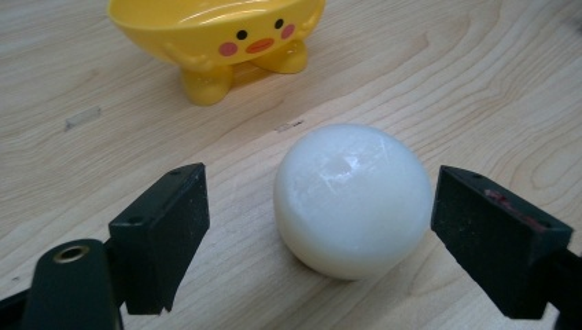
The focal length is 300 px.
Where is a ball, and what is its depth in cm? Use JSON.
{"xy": [352, 200], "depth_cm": 11.2}
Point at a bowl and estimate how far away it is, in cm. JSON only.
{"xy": [216, 32], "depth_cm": 14.3}
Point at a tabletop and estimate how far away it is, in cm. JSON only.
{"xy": [481, 88], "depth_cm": 20.1}
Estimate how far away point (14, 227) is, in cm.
14.3
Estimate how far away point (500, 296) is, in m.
0.070
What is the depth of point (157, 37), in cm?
14.1
